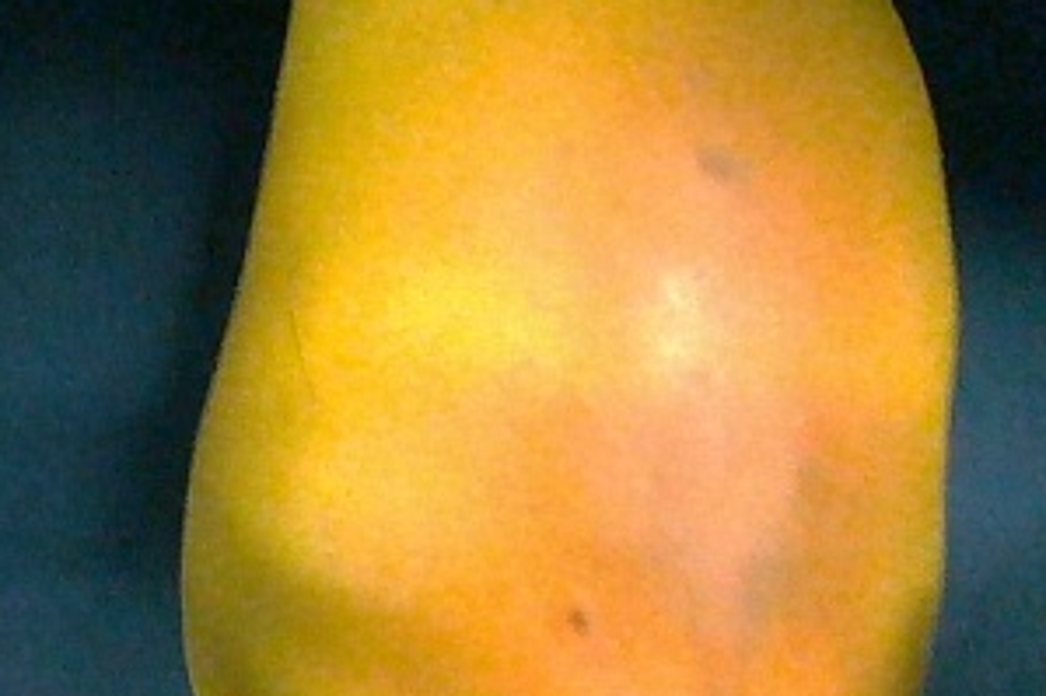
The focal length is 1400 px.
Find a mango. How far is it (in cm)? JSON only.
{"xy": [571, 341], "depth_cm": 9.6}
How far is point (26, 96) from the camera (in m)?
0.155
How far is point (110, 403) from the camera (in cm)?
15.4
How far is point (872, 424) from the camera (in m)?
0.101
